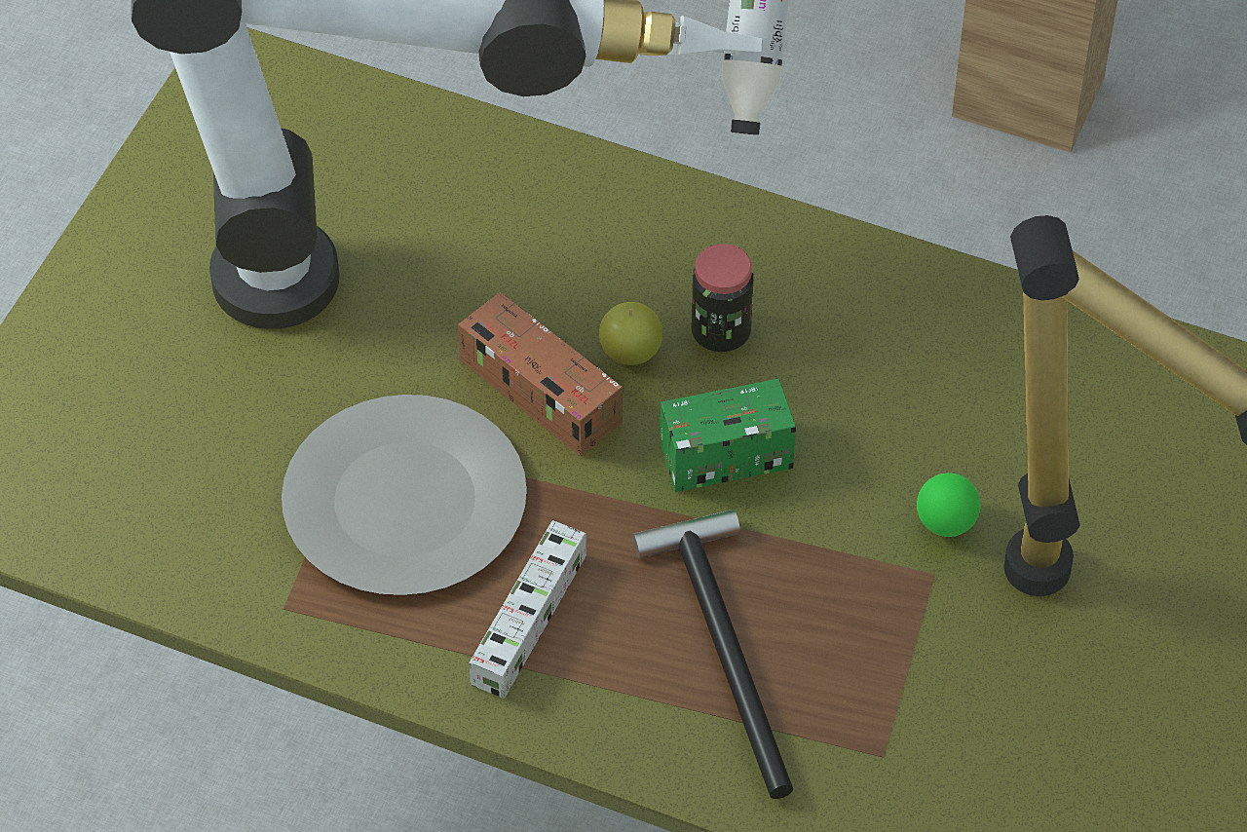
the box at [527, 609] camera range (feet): 10.8
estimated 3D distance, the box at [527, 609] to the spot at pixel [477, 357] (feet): 1.1
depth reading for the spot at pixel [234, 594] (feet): 11.0
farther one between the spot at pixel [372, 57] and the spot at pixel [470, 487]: spot at pixel [372, 57]
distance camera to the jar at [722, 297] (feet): 11.4
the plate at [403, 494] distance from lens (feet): 11.2
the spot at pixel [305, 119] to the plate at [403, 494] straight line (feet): 1.8
